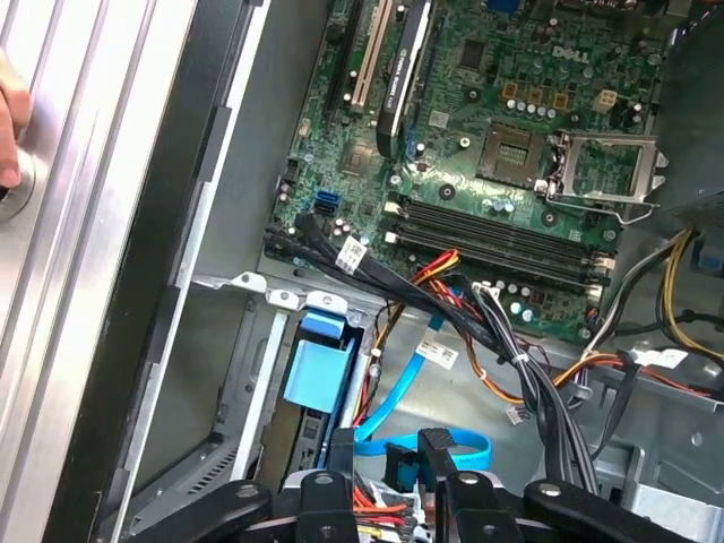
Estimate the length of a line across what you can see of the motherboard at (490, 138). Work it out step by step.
Real size ≈ 25.0 cm
Endpoints: (310, 85), (655, 187)
Size in pixels = √((655 − 310)² + (187 − 85)²) = 360 px
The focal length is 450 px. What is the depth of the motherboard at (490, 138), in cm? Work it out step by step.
Depth = focal length × real size / size in pixels = 450 × 25.0 / 360 = 31.2 cm
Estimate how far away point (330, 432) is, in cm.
19.3
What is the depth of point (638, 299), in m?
0.32
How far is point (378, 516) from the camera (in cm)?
19.2
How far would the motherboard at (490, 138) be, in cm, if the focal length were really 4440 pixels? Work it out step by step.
Depth = focal length × real size / size in pixels = 4440 × 25.0 / 360 = 308.3 cm
